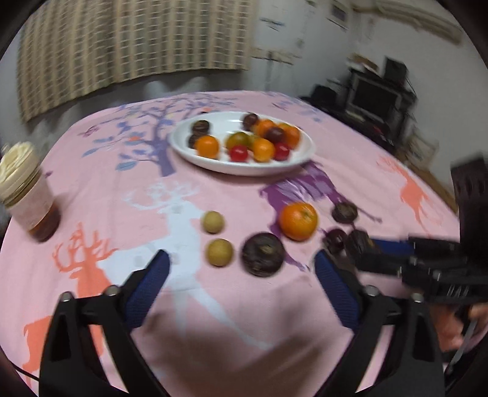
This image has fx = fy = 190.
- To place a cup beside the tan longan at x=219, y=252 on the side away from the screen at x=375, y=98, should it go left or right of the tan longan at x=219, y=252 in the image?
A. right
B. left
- B
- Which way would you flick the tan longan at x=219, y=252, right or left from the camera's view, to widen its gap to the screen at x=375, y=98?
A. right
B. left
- B
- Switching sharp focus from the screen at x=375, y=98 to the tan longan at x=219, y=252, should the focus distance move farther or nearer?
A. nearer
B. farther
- A
